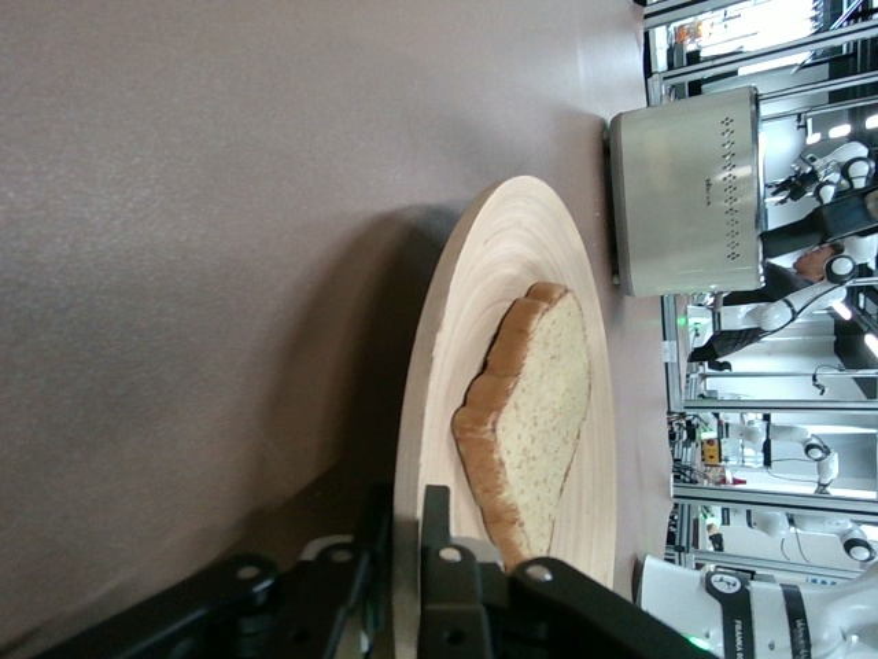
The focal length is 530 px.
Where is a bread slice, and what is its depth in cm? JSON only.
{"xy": [516, 424], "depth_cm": 24.4}
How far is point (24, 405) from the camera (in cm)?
10.1
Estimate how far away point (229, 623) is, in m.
0.103
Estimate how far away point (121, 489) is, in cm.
11.6
